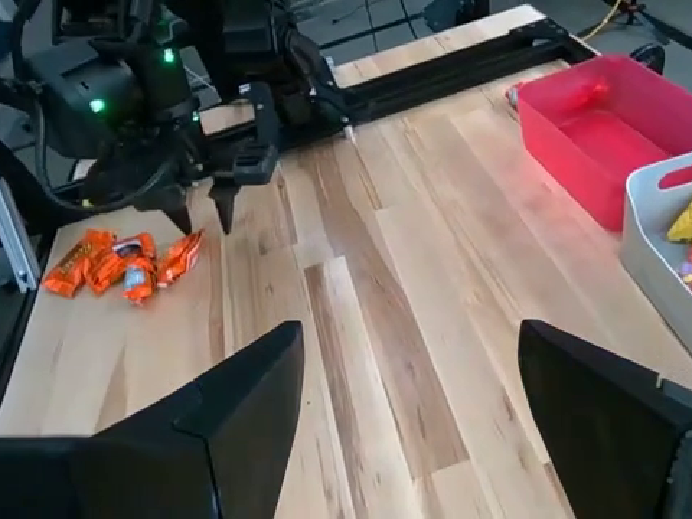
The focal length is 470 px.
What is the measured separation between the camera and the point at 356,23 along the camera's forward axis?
2.888 meters

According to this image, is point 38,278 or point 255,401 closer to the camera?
point 255,401

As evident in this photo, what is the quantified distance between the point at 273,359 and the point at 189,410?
2.0 centimetres

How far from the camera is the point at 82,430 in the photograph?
16.60 inches

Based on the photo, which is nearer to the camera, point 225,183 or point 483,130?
point 225,183

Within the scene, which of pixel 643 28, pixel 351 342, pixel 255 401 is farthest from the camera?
pixel 643 28

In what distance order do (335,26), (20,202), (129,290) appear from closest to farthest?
(129,290), (20,202), (335,26)

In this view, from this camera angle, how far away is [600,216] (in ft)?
1.366

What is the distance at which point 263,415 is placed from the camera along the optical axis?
0.078 metres

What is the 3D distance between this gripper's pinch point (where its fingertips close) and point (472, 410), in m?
0.264

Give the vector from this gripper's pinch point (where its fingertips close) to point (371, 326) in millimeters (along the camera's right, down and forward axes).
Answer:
(6, 41, 307)

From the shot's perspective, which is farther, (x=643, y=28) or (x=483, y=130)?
(x=643, y=28)

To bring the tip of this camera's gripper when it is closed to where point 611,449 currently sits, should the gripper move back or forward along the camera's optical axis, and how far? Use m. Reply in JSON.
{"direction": "back", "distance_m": 0.039}

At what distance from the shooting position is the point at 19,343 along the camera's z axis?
0.517 m

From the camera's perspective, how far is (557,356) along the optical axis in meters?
0.085

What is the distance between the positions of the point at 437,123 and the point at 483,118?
5.7 cm

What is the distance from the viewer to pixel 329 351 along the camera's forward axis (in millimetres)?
410

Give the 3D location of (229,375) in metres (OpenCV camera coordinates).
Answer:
(-0.019, 0.019, 0.077)

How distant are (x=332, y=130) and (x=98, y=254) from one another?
32.0 centimetres

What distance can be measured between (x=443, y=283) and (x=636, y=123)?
0.283 m

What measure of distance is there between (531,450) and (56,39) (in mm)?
467

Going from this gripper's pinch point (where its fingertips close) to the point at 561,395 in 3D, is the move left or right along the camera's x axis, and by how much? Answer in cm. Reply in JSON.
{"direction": "right", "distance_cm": 2.3}

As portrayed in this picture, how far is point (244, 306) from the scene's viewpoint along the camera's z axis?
1.542ft

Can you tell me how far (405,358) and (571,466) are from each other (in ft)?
1.012

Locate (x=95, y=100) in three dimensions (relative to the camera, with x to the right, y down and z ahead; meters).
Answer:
(-0.184, -0.118, 0.354)

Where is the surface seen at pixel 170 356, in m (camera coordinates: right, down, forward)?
(-0.165, 0.092, 0.451)

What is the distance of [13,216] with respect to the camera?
0.581 metres
